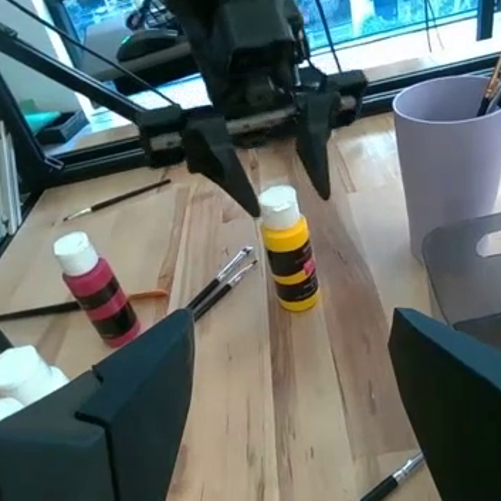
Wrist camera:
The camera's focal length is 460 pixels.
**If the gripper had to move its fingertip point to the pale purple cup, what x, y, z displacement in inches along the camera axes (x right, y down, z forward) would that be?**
(4.4, -3.2, 6.9)

